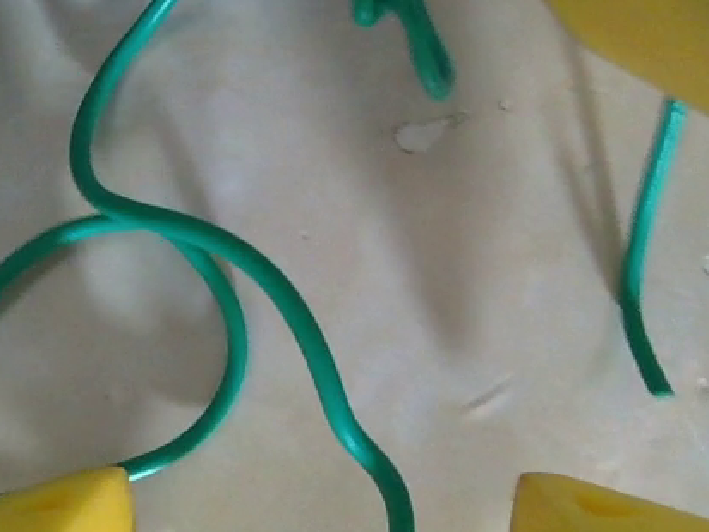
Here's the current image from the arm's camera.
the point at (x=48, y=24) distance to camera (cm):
10.3
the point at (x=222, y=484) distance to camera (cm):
9.9
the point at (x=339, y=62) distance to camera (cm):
10.8
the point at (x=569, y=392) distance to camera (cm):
10.6
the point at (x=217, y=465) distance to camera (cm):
9.9
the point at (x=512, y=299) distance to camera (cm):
10.7
